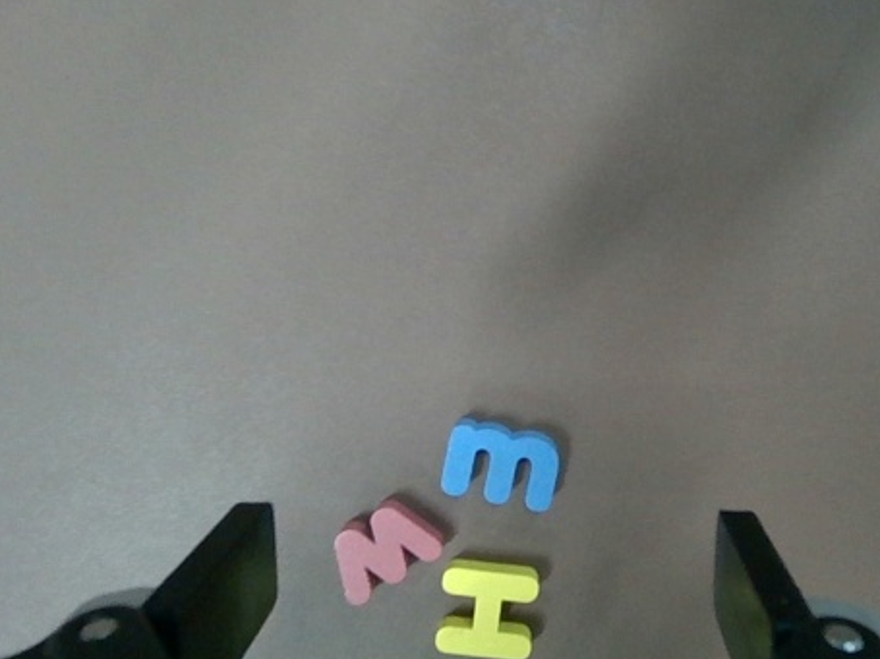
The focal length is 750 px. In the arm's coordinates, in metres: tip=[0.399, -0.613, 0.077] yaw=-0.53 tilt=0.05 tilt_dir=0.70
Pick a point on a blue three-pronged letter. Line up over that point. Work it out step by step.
Blue three-pronged letter: pixel (499, 462)
Where the gripper would land: (507, 448)
Offset right in the picture ≈ -0.003 m
Offset up in the picture ≈ -0.005 m
Picture right, in the arm's axes = (cos(yaw), sin(yaw)) = (cos(-0.53), sin(-0.53)) = (0.863, -0.506)
Picture up, in the arm's axes = (-sin(yaw), cos(yaw)) = (0.506, 0.863)
Move = offset right * picture right + offset up * picture up = -0.003 * (0.863, -0.506) + (-0.005) * (0.506, 0.863) = (-0.005, -0.003) m
Target = tip + move = (0.399, -0.613) + (-0.005, -0.003) = (0.394, -0.616) m
Distance to move = sqrt((-0.005)^2 + (-0.003)^2) = 0.006 m
Lined up to begin with (within 0.02 m)? 0.006 < 0.02, so yes
